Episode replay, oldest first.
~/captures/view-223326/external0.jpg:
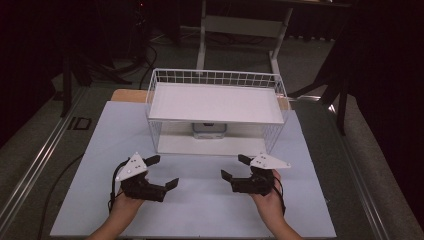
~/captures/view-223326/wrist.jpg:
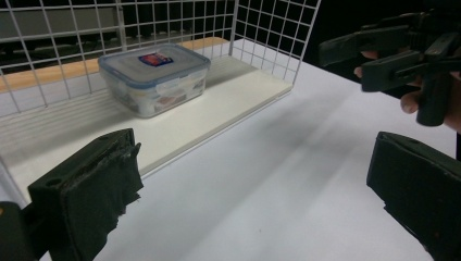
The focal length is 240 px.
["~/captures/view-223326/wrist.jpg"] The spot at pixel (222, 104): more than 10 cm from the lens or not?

Yes

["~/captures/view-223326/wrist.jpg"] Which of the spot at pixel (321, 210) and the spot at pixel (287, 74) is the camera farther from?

The spot at pixel (287, 74)

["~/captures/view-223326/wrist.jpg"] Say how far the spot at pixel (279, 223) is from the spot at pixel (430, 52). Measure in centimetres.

18.2 cm

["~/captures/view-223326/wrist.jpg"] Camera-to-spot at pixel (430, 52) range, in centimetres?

17.4 cm

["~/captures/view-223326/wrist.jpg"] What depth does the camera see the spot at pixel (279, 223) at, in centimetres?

21.6 cm

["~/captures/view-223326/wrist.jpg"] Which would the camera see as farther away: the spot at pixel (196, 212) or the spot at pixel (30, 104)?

The spot at pixel (30, 104)

